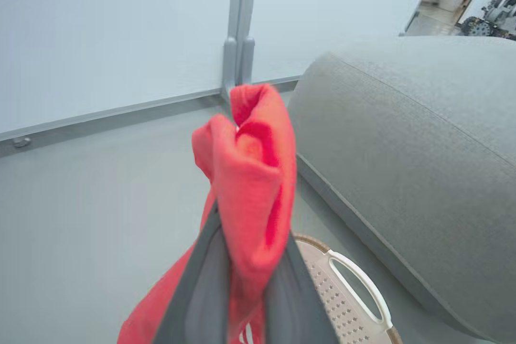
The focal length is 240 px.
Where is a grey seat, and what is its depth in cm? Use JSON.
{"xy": [416, 109], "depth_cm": 34.2}
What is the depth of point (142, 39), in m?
0.549
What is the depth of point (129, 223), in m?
0.492
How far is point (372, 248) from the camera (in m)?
0.463
